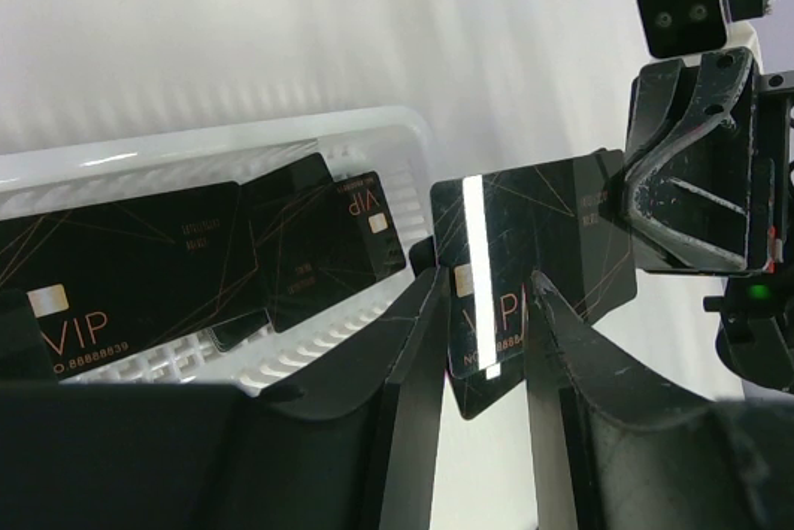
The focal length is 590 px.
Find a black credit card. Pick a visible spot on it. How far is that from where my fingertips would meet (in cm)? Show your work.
Where the fingertips would meet: at (481, 286), depth ≈ 14.9 cm
Black credit card: at (127, 276), depth ≈ 20.4 cm
Forward = object depth - fingertip depth = 20.4 - 14.9 = 5.5 cm
Right of the fingertips ≈ -12.4 cm
Down from the fingertips ≈ 0.4 cm
Distance = √(forward² + right² + down²) = √(5.5² + (-12.4)² + 0.4²) = 13.6 cm
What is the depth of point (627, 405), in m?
0.069
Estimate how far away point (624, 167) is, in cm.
21.5
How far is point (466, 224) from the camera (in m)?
0.158
